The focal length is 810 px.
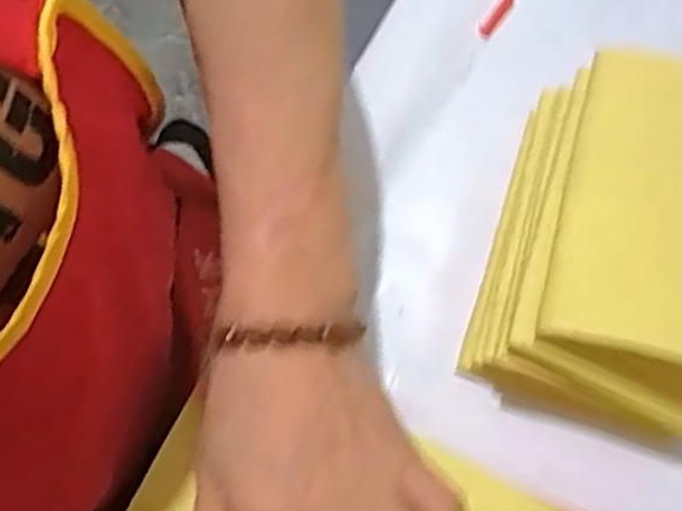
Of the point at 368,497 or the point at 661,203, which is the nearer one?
the point at 368,497

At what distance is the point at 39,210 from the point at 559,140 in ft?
0.967

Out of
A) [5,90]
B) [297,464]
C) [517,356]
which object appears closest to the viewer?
[5,90]

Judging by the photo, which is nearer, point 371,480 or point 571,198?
point 371,480

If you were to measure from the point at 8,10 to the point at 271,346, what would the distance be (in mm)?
143

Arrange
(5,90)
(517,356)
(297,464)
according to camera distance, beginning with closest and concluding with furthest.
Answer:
1. (5,90)
2. (297,464)
3. (517,356)

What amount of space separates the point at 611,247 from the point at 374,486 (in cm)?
18.8

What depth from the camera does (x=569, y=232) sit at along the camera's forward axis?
1.328ft

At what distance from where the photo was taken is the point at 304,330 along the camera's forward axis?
0.292 meters

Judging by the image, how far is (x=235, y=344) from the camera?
292mm

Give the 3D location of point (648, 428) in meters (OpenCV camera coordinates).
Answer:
(0.153, 0.086, 0.404)

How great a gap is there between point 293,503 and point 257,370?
0.047 m

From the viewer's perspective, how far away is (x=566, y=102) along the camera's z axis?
1.414 ft

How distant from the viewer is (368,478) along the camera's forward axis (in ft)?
0.921

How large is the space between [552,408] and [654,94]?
166 millimetres

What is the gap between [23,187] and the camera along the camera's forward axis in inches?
7.85

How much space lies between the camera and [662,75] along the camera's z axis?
15.70 inches

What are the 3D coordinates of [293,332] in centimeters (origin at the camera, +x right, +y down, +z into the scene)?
(-1.7, 2.8, 29.1)

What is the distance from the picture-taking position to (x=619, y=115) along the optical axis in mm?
405

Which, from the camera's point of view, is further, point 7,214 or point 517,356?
point 517,356

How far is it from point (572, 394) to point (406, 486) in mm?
149

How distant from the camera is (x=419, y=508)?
28.2 cm

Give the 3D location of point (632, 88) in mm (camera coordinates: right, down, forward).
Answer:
(144, -83, 405)
